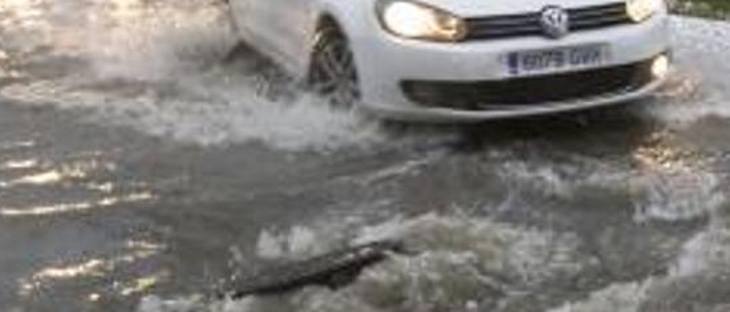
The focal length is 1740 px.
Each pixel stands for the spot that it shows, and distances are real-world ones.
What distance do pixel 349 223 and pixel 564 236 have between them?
0.98 meters

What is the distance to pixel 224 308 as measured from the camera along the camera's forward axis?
21.0 ft

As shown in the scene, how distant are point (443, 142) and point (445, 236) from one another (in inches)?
79.1

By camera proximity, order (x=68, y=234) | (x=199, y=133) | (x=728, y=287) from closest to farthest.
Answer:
(x=728, y=287) → (x=68, y=234) → (x=199, y=133)

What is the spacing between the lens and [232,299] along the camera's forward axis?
6.49 m

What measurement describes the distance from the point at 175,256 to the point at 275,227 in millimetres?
548

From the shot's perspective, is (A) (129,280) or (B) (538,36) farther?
(B) (538,36)

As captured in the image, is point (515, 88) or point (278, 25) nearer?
point (515, 88)

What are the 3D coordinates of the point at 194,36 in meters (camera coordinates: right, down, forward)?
(-1.27, -0.89, 13.04)

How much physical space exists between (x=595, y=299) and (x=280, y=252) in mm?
1482

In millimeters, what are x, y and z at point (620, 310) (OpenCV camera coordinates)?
(913, 550, 6224)

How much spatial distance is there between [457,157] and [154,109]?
95.4 inches

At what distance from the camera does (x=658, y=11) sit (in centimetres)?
926

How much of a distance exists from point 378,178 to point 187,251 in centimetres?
138

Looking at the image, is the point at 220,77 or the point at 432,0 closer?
the point at 432,0

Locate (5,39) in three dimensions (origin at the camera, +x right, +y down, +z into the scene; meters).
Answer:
(-2.83, -0.93, 13.91)

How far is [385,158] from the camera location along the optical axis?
8.85 meters

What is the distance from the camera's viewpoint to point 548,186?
812 centimetres

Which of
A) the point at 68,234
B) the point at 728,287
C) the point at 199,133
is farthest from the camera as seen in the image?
the point at 199,133

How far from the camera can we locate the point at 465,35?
28.6 feet

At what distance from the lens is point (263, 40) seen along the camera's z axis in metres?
10.8

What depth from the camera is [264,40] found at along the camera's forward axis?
10.8 metres

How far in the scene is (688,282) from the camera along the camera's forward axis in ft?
21.5
